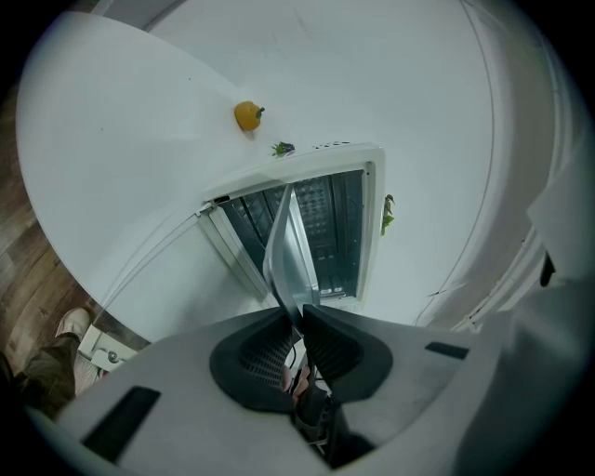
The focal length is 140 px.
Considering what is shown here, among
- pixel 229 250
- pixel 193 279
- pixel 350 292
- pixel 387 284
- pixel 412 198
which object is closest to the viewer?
pixel 193 279

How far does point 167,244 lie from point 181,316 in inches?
3.51

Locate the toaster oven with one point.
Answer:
[340, 233]

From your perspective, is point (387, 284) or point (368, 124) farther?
point (387, 284)

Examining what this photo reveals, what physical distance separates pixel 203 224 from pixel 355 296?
37.4 cm

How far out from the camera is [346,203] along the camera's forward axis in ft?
0.802

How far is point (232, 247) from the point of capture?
22.3 cm

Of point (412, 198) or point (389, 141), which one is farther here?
point (412, 198)

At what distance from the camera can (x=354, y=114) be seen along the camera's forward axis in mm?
403

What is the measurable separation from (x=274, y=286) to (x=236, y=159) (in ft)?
1.214

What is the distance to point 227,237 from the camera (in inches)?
8.37

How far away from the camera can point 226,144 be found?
28.6 centimetres

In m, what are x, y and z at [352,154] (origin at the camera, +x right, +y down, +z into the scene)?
(0.065, -0.094, 0.139)

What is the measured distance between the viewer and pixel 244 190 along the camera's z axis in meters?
0.174

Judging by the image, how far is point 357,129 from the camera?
0.435m

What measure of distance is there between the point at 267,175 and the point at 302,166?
0.043 meters

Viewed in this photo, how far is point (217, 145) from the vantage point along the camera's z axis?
25.1 centimetres

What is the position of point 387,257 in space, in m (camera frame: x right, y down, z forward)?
(0.590, 0.135, 0.805)
